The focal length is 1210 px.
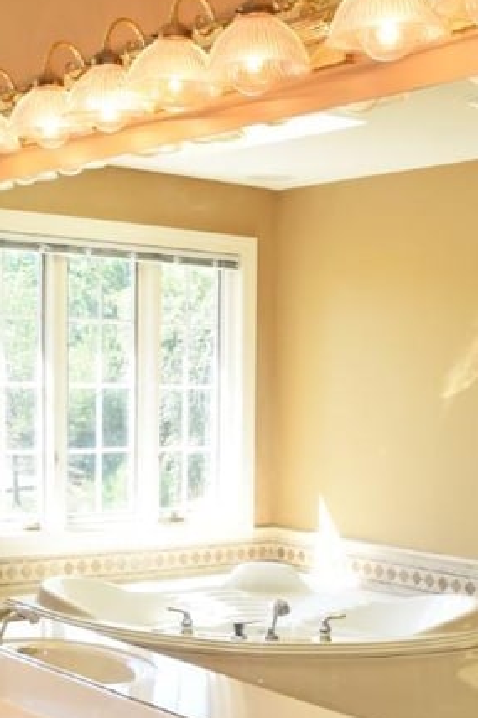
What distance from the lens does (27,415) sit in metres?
2.48

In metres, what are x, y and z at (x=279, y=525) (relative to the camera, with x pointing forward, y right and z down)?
(2.07, 0.07, 0.28)

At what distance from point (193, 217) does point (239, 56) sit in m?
0.42

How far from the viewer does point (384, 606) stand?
6.20 ft

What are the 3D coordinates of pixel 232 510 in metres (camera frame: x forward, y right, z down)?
(2.14, -0.01, 0.27)

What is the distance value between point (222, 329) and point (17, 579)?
75cm

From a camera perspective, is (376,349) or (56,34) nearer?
(376,349)

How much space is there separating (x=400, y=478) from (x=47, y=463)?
850 millimetres

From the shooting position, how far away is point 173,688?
2131 millimetres

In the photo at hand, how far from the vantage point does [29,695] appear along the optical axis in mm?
2456

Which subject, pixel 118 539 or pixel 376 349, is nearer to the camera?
pixel 376 349

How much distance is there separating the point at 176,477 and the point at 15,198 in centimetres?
71

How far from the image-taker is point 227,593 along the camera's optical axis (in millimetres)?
2126

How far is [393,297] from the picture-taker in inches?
75.0

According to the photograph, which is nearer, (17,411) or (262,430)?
(262,430)

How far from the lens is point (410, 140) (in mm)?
1833

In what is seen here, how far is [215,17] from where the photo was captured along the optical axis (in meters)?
2.06

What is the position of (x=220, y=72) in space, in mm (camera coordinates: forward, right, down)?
(1896, -30, -437)

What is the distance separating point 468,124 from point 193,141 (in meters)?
0.57

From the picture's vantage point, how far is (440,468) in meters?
1.81

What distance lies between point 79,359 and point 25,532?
385 mm
